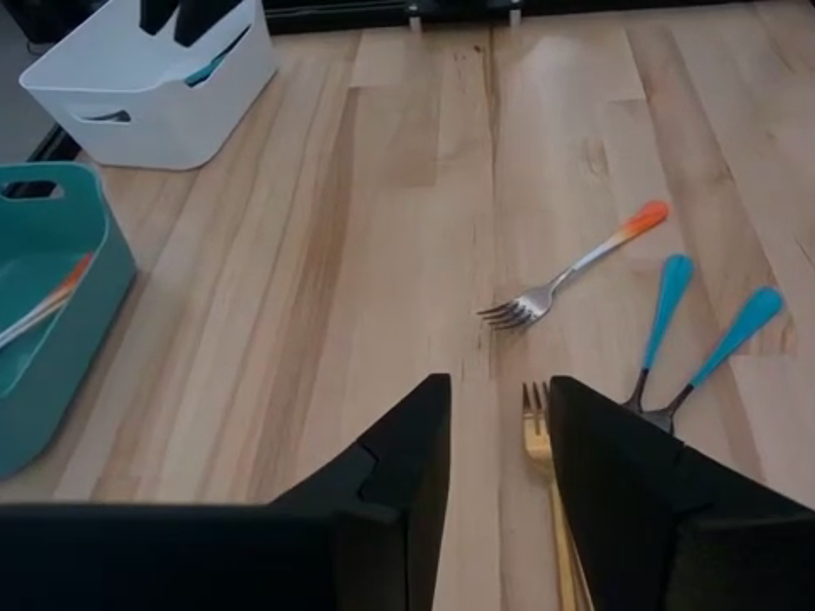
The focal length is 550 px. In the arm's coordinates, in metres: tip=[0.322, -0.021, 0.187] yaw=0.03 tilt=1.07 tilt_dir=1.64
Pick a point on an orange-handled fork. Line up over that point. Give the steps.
Orange-handled fork: at (579, 269)
Going straight down, the gripper lands: below the image
Gap right in the image ≈ 0.058 m
Gap up in the image ≈ 0.211 m
Image right, in the arm's axes = (cos(yaw), sin(yaw)) = (cos(0.03), sin(0.03)) = (1.000, 0.030)
Image up, in the arm's axes = (-sin(yaw), cos(yaw)) = (-0.030, 1.000)
Move = gap right × image right + gap up × image up = 0.058 × (1.000, 0.030) + 0.211 × (-0.030, 1.000) = (0.052, 0.213) m
Target = tip + move = (0.322, -0.021) + (0.052, 0.213) = (0.374, 0.192) m
Length of the move = √(0.052² + 0.213²) = 0.219 m
Lined up to begin with (within 0.02 m)? 0.219 ≥ 0.02, so no
